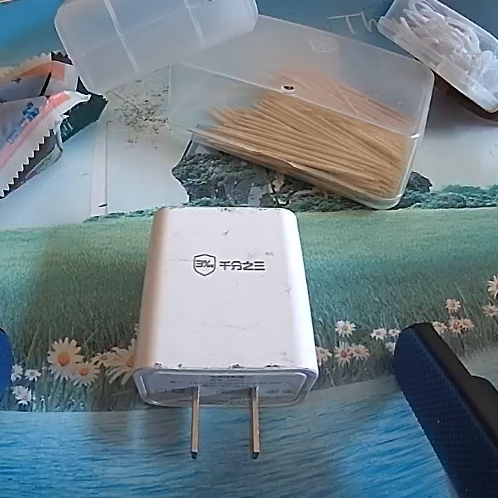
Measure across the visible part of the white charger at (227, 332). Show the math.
True size ≈ 3.7 cm
Opposite edges: (138, 331), (312, 333)
Size in the image = √((312 − 138)² + (333 − 331)²) = 174 px
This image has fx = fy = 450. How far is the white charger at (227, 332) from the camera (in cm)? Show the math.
Distance = focal length × true size / size in the image = 450 × 3.7 / 174 = 9.6 cm
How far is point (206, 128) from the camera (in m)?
0.167
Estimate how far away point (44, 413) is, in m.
0.101
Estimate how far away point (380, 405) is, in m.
0.102
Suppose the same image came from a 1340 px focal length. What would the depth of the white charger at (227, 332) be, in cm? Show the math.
Distance = focal length × true size / size in the image = 1340 × 3.7 / 174 = 28.5 cm
